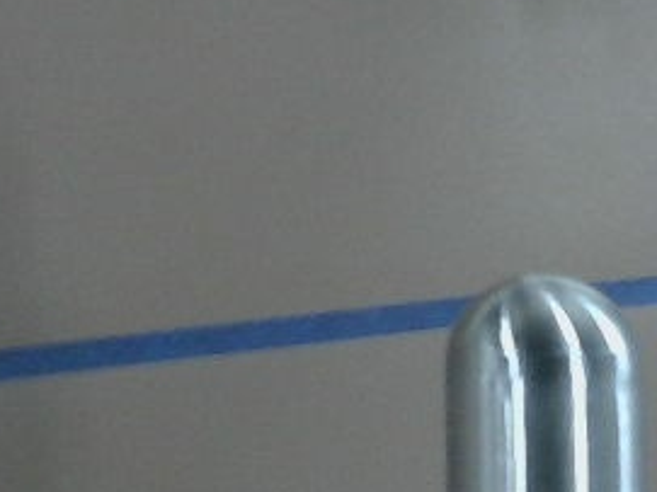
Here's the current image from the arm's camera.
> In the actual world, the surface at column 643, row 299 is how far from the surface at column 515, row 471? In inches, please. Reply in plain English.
The distance of the surface at column 643, row 299 from the surface at column 515, row 471 is about 11.3 inches.
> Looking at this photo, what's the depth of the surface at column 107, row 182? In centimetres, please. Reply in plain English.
Measured from the camera, the surface at column 107, row 182 is 38.9 centimetres away.
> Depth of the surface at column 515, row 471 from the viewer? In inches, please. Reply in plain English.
The surface at column 515, row 471 has a depth from the camera of 4.2 inches.
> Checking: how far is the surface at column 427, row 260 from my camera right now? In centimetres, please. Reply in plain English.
In this image, the depth of the surface at column 427, row 260 is roughly 38.3 centimetres.
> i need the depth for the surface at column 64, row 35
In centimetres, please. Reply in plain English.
The depth of the surface at column 64, row 35 is 40.5 centimetres.
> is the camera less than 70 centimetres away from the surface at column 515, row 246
Yes.
